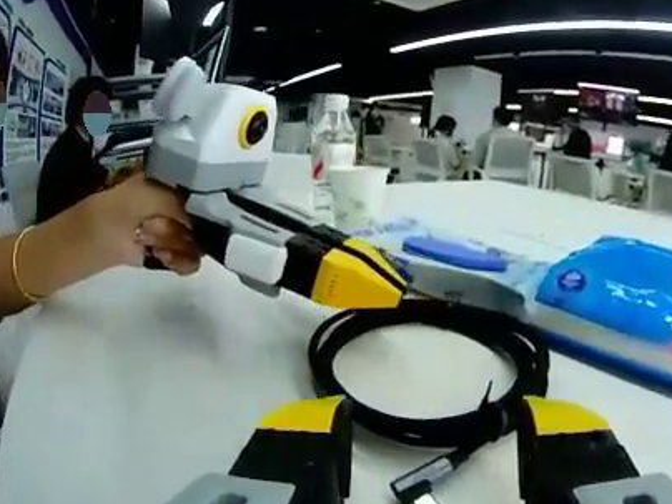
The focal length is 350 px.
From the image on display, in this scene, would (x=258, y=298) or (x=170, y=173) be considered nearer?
(x=170, y=173)

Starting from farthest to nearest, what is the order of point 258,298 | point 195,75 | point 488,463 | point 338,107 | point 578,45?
point 578,45
point 338,107
point 258,298
point 195,75
point 488,463

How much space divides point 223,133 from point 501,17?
462.5cm

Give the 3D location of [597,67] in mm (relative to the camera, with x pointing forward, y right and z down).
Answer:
(3497, 3526, -2702)

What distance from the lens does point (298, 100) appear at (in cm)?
511.4

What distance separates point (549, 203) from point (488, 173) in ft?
7.00

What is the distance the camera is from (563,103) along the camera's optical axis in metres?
2.78

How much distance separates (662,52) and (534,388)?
17.025 feet

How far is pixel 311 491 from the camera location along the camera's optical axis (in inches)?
2.51

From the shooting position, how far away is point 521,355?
17.6 cm

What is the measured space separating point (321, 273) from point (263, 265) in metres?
0.03

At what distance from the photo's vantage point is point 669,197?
1.56 metres

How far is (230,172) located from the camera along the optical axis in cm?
21.6

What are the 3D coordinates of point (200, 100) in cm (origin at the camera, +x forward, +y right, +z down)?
(19.0, -8.6, -8.8)

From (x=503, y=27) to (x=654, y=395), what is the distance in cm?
455.7

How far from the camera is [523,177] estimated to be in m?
2.69

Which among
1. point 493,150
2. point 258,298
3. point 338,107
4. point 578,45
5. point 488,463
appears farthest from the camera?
point 578,45

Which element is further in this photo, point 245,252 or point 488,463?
point 245,252

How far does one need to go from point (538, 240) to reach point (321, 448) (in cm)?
47.4

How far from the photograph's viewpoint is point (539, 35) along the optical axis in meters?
3.45

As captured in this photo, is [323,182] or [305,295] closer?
[305,295]

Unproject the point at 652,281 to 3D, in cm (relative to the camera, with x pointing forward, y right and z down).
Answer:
(14.8, 18.5, 2.0)

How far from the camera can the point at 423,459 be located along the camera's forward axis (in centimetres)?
12.9
